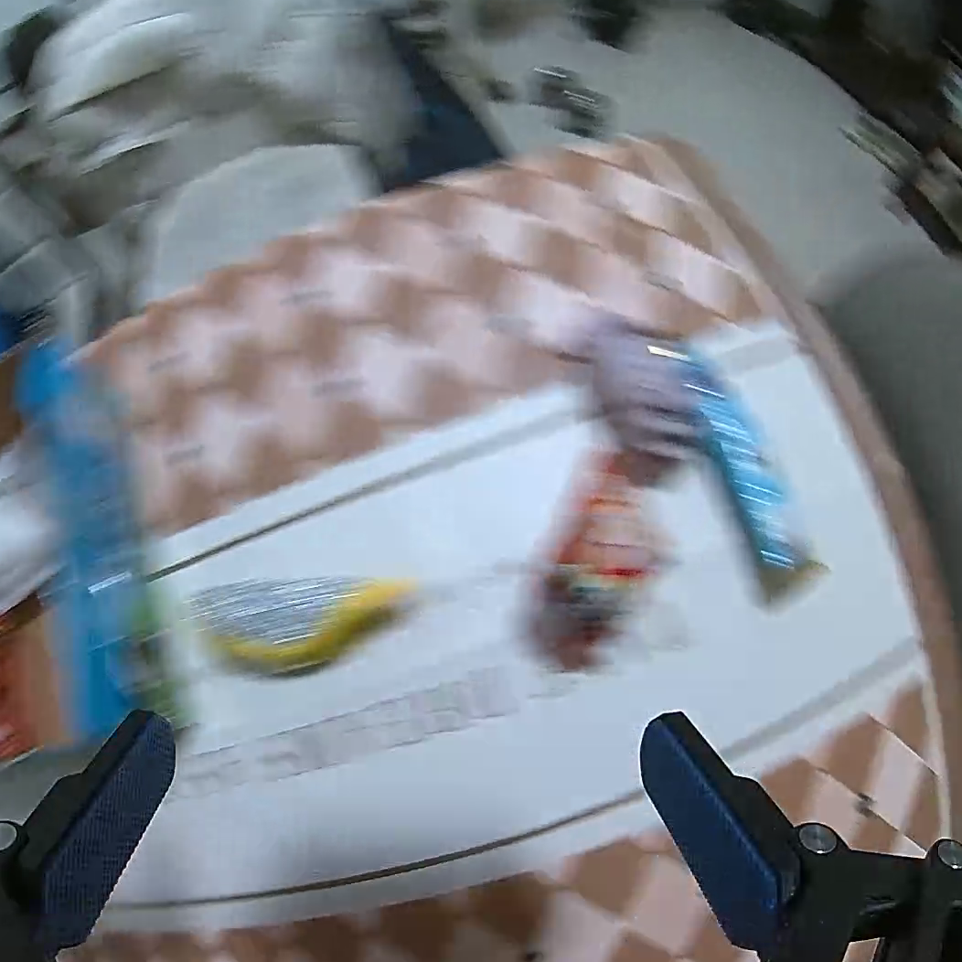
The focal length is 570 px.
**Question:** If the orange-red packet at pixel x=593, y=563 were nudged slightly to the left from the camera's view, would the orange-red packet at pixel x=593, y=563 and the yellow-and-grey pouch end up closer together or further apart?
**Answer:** Closer together

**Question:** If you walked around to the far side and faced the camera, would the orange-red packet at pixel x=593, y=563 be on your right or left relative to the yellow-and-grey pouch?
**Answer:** Left

